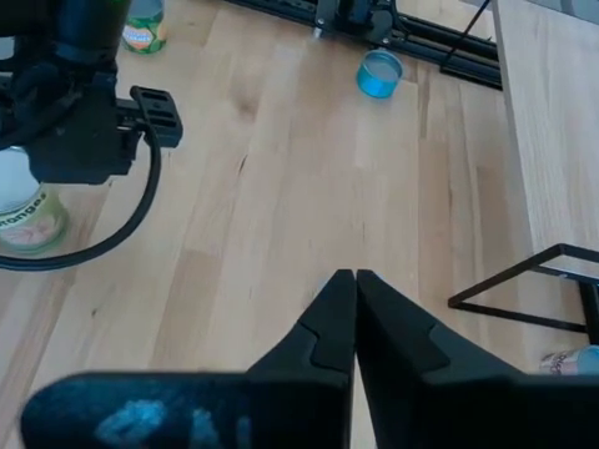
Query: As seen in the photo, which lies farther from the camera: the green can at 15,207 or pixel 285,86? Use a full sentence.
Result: Between the green can at 15,207 and pixel 285,86, the one lying at greater depth is pixel 285,86.
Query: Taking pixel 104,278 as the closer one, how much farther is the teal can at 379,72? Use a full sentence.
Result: From the camera, the teal can at 379,72 is more distant than pixel 104,278 by 17.4 cm.
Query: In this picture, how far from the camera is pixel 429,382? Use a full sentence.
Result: In camera coordinates, pixel 429,382 has a depth of 5.4 cm.
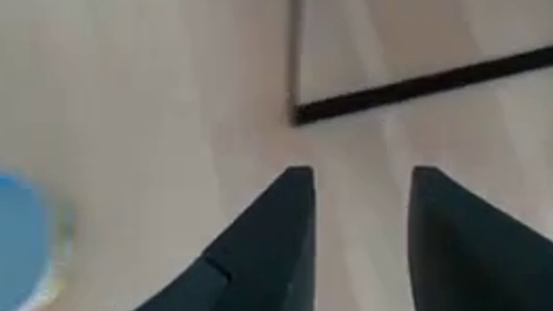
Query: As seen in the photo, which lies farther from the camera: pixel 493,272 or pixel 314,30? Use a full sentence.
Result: Between pixel 493,272 and pixel 314,30, the one lying at greater depth is pixel 314,30.
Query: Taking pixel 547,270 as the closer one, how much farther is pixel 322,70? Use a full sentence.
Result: From the camera, pixel 322,70 is more distant than pixel 547,270 by 26.2 cm.
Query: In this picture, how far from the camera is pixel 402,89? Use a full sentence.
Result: In camera coordinates, pixel 402,89 has a depth of 32.9 cm.
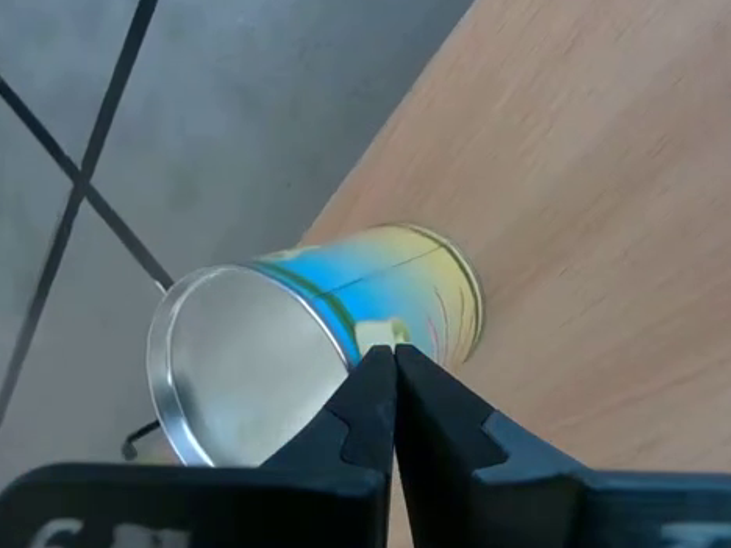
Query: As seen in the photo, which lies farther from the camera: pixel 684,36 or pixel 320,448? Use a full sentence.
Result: Between pixel 684,36 and pixel 320,448, the one lying at greater depth is pixel 684,36.
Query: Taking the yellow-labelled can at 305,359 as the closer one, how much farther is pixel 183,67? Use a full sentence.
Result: From the camera, pixel 183,67 is more distant than the yellow-labelled can at 305,359 by 141.1 cm.
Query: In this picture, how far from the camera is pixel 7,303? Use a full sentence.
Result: In camera coordinates, pixel 7,303 has a depth of 240.6 cm.
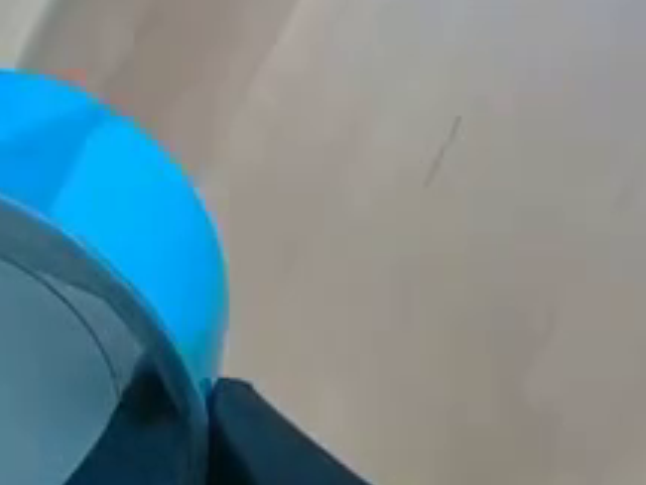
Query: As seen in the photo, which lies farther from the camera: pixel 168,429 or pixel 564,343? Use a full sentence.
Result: Between pixel 168,429 and pixel 564,343, the one lying at greater depth is pixel 564,343.
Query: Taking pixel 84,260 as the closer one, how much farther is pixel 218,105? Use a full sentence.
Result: From the camera, pixel 218,105 is more distant than pixel 84,260 by 28.2 cm.
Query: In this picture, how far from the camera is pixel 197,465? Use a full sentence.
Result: In camera coordinates, pixel 197,465 has a depth of 8.8 cm.
